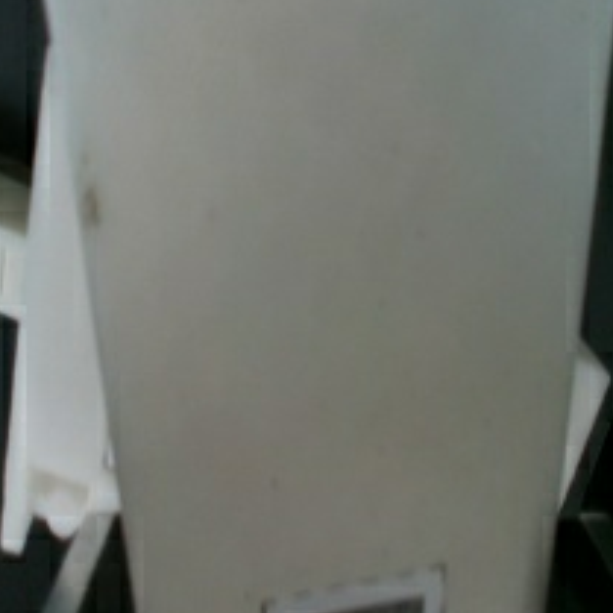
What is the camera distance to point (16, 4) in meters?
0.19

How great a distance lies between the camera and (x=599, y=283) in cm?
25.8

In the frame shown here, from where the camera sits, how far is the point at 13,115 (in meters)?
0.20

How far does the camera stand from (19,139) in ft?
0.67

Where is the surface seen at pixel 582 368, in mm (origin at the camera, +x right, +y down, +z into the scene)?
(62, 8, 104)

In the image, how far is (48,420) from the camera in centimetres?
9.4

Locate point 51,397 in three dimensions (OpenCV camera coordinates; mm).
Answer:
(-51, 10, 93)

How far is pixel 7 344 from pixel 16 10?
3.39 inches

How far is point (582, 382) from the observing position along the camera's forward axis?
0.10 m

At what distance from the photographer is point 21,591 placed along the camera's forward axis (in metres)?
0.25

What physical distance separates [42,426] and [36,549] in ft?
0.62

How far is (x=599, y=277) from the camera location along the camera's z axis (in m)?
0.26

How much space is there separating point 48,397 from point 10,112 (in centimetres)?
14.3

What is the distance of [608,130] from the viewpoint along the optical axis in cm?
23.8

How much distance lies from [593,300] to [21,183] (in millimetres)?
292

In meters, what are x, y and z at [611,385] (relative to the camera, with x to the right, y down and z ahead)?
(0.183, 0.027, 0.276)
